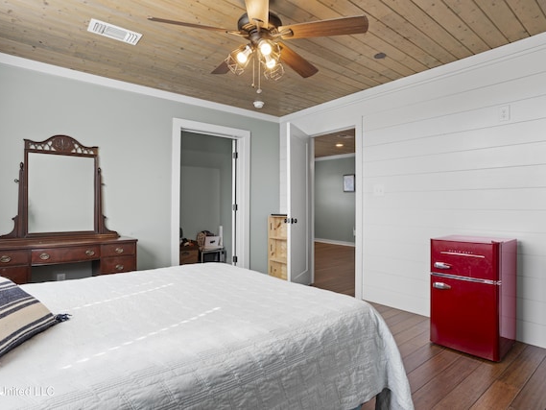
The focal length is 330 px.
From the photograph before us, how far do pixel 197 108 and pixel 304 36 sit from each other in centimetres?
252

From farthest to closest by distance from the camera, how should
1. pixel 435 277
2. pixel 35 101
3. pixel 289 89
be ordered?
1. pixel 289 89
2. pixel 35 101
3. pixel 435 277

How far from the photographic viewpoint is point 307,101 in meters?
4.33

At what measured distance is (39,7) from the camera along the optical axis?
228 cm

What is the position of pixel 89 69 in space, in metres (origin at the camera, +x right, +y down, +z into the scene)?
(-1.86, -1.38, 3.34)

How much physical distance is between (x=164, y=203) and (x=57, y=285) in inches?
85.5

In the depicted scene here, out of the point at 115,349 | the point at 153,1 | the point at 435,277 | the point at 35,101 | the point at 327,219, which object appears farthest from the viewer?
the point at 327,219

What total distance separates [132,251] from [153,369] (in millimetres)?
2621

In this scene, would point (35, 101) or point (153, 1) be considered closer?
point (153, 1)

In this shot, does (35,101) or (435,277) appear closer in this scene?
(435,277)

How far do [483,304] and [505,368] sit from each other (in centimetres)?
43

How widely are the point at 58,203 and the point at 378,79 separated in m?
3.58

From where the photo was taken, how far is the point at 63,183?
3.34 meters

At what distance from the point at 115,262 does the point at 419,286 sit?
3.07 meters

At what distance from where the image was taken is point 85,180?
3437 mm

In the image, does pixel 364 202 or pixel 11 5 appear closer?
pixel 11 5

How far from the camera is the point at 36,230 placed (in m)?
3.20

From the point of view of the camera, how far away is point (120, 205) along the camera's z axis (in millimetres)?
3637

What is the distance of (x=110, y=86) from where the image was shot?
3591 mm

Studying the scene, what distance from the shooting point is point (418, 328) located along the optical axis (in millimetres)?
3007

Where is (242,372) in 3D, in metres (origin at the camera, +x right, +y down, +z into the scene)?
(-0.09, 0.51, 1.01)

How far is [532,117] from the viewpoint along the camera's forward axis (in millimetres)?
2649

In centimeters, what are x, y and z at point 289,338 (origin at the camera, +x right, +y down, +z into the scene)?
(6, 48, 117)
